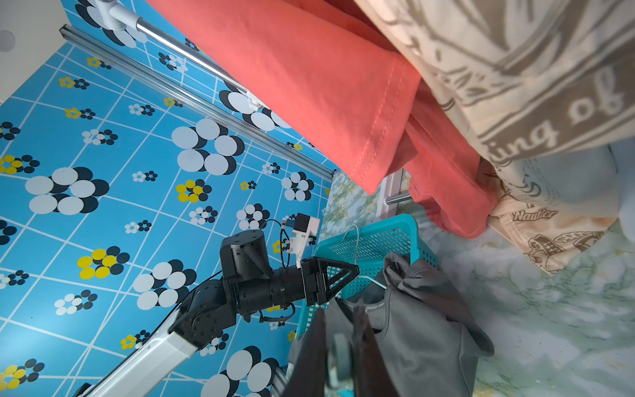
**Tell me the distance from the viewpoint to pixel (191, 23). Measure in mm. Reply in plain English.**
I'd say 100 millimetres.

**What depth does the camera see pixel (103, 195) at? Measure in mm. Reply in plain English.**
It's 645 millimetres away.

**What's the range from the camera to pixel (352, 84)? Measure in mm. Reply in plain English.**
It's about 117 millimetres away.

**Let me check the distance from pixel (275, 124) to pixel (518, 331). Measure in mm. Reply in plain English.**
It comes to 822 millimetres.

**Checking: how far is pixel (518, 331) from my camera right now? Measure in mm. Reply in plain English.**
Estimated at 275 millimetres.

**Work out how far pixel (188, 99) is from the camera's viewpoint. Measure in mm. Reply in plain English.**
795 millimetres.

